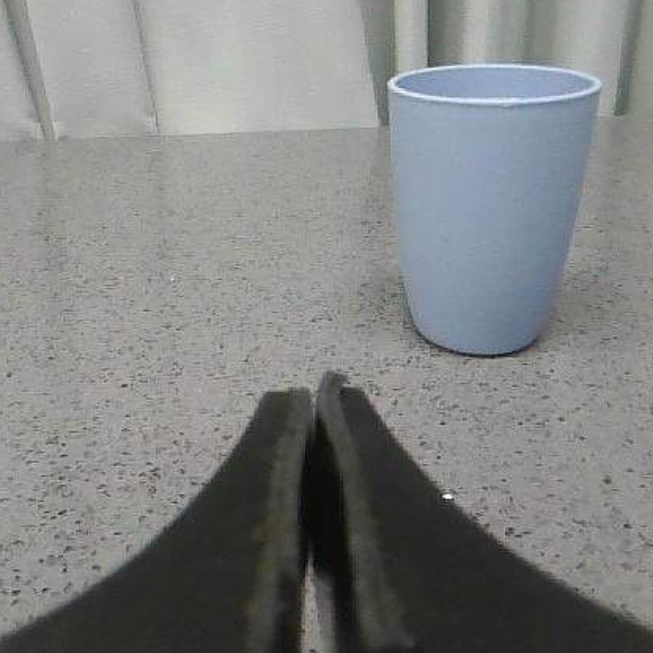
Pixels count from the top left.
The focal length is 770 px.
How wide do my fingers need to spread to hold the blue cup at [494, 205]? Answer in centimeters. 6.8 centimeters
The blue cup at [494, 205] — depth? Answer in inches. 10.7 inches
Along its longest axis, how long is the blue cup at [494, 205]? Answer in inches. 4.8 inches
